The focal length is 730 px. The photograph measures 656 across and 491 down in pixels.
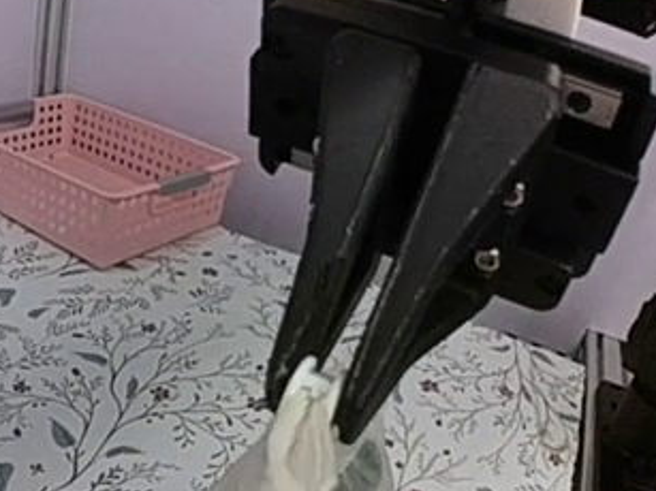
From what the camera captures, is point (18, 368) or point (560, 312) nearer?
point (18, 368)

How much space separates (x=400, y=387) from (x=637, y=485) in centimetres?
22.0

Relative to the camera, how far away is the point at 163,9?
82.4 centimetres

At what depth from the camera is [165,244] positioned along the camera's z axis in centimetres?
74.8

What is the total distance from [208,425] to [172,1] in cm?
52.7

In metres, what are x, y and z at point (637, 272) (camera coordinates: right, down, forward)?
(0.341, 0.028, 0.754)

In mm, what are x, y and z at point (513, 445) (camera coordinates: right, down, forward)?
(156, 162, 575)

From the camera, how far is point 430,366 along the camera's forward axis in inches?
25.91

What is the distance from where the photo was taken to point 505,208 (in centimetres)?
15.4

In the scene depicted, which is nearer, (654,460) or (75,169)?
(654,460)

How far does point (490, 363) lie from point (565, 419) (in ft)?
0.311

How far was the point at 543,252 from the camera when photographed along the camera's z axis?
181mm

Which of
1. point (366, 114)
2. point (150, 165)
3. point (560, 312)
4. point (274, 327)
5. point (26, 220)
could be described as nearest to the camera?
point (366, 114)

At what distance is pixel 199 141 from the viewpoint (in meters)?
0.820

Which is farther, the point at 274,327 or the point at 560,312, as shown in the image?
the point at 560,312

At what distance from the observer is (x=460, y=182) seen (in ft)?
0.453

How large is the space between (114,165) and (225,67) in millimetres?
197

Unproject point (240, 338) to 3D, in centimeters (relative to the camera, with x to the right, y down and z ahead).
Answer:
(-7.6, 8.1, 62.9)

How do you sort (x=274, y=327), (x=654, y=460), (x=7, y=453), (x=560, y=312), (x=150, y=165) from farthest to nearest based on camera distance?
1. (x=150, y=165)
2. (x=560, y=312)
3. (x=274, y=327)
4. (x=654, y=460)
5. (x=7, y=453)

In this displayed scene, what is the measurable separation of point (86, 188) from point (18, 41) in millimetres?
315

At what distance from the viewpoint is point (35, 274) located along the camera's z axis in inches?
25.34

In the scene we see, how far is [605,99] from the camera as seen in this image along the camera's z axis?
164 millimetres

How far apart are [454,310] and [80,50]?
84.0 centimetres
